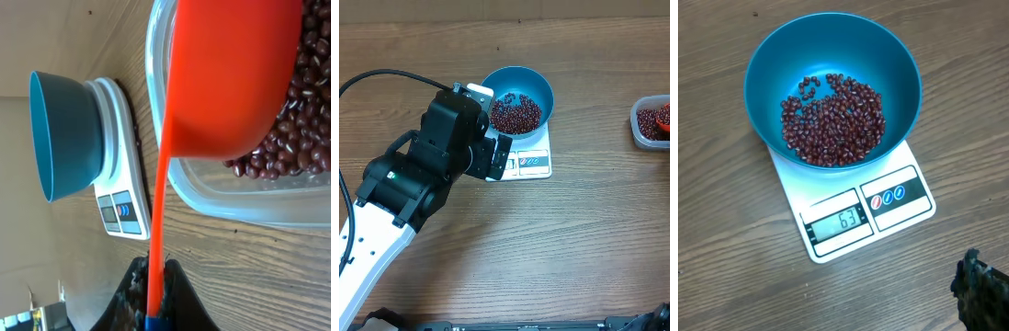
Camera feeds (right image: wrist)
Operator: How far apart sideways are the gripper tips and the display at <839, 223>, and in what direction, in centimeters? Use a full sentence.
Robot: In the left-right direction, the display at <839, 223> is displaced from the claw by 2.3 centimetres to the right.
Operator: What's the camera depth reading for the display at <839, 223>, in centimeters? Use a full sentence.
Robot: The distance between the lens and the display at <839, 223> is 32.8 centimetres.
